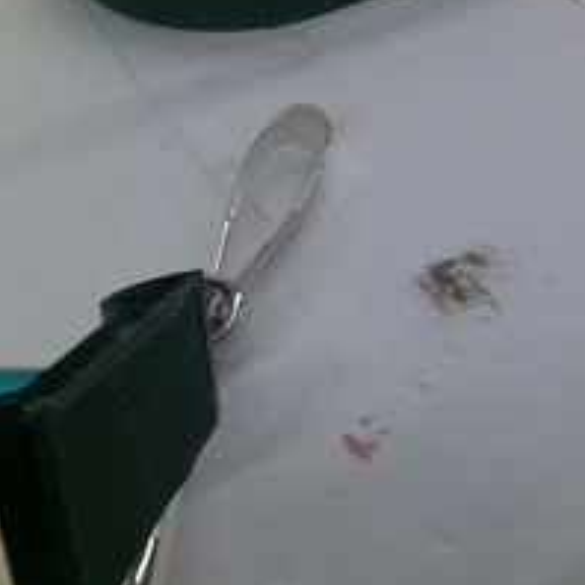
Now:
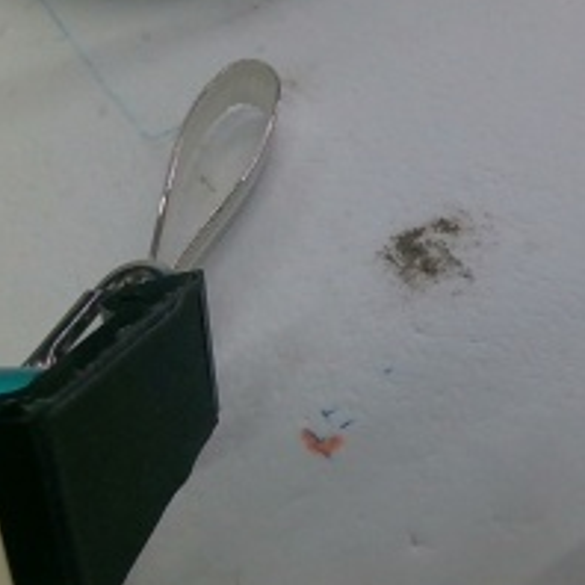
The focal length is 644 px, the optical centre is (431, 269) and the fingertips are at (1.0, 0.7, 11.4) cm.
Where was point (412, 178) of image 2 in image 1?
[444, 216]
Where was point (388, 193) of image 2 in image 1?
[423, 228]
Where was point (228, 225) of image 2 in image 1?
[278, 250]
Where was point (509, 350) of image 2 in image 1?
[531, 371]
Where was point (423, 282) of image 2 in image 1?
[454, 308]
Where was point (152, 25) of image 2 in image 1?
[211, 71]
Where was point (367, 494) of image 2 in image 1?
[401, 495]
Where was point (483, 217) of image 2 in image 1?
[508, 252]
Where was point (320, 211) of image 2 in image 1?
[361, 241]
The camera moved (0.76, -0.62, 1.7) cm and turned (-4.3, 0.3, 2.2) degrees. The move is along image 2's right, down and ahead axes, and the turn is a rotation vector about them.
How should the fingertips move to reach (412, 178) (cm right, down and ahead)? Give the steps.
Same point in image 1: (444, 216)
Lens distortion: small
Corrected for the turn = (444, 216) rotated by (4.3, -0.3, -2.2) degrees = (438, 167)
Shift in x = 438 - 412 = 26 px
Pixels from centre = 438 - 431 = 7 px
Depth = (focal length * move right - pixels from centre * move ahead) / shift = (644 * 0.76 - 7 * 1.7) / 26 = (489.44 - 11.9) / 26 = 477.54 / 26 = 18.4 cm
Right of the camera = (x - centre x) * depth / focal length = (412 - 431) * 18.4 / 644 = -0.5 cm
Down from the camera = (y - centre y) * depth / focal length = (178 - 269) * 18.4 / 644 = -2.6 cm
Offset = (right, down, depth) - fingertips = (-0.5, -2.6, 18.4) - (1.0, 0.7, 11.4) = (-1.5, -3.3, 7.0) cm
If I closed now, would that point be between the fingertips? no
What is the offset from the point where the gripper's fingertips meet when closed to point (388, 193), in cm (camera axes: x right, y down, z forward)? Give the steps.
Same point in image 1: (423, 228)
Lens distortion: small
Corrected for the turn = (423, 228) rotated by (4.3, -0.3, -2.2) degrees = (417, 180)
Shift in x = 417 - 388 = 29 px
Pixels from centre = 417 - 431 = -14 px
Depth = (focal length * move right - pixels from centre * move ahead) / shift = (644 * 0.76 - (-14) * 1.7) / 29 = (489.44 - (-23.8)) / 29 = 513.24 / 29 = 17.7 cm
Right of the camera = (x - centre x) * depth / focal length = (388 - 431) * 17.7 / 644 = -1.2 cm
Down from the camera = (y - centre y) * depth / focal length = (193 - 269) * 17.7 / 644 = -2.1 cm
Offset = (right, down, depth) - fingertips = (-1.2, -2.1, 17.7) - (1.0, 0.7, 11.4) = (-2.2, -2.8, 6.3) cm
If I closed now, would that point be between the fingertips? no
